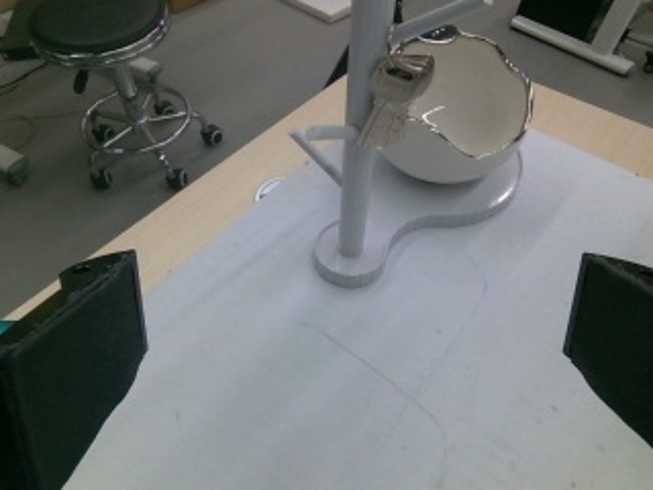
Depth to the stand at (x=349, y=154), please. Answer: 0.27 m
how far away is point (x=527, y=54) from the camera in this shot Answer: 1.75 m
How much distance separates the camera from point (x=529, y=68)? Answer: 1.69 m
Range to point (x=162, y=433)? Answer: 0.28 m
